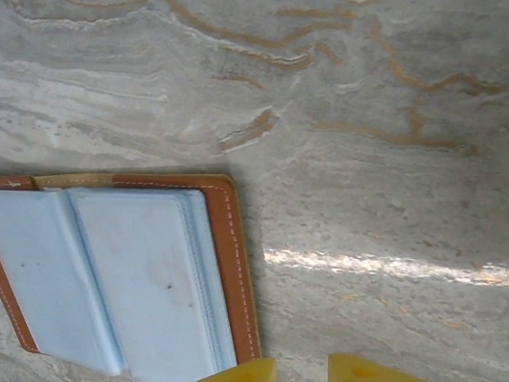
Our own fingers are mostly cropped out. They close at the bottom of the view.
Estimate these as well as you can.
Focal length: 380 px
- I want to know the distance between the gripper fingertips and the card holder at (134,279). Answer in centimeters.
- 9.5 cm
